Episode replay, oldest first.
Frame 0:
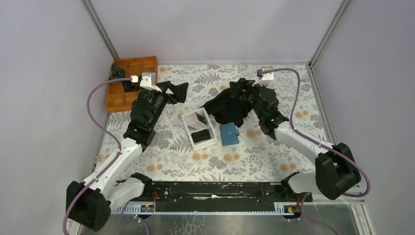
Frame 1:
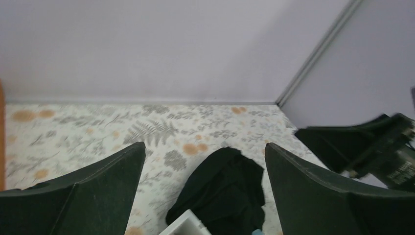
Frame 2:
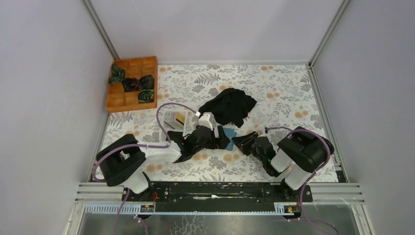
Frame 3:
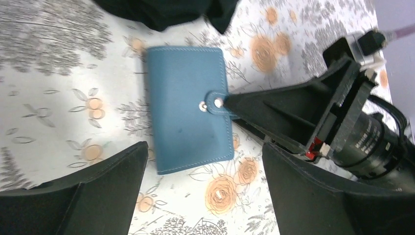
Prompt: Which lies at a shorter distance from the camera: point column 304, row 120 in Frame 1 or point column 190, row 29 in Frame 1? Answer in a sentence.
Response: Point column 190, row 29 in Frame 1 is nearer.

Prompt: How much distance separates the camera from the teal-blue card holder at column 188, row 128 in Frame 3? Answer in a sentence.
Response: It's 0.178 m away.

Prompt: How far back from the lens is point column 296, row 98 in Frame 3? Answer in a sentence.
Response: The camera is 0.193 m from point column 296, row 98 in Frame 3.

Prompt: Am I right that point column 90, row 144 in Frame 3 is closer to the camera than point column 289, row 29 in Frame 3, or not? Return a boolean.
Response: True

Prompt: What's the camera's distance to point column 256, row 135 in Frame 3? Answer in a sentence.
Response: Point column 256, row 135 in Frame 3 sits about 0.222 m away.

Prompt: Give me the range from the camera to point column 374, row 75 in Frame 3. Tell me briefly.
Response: 0.182 m.

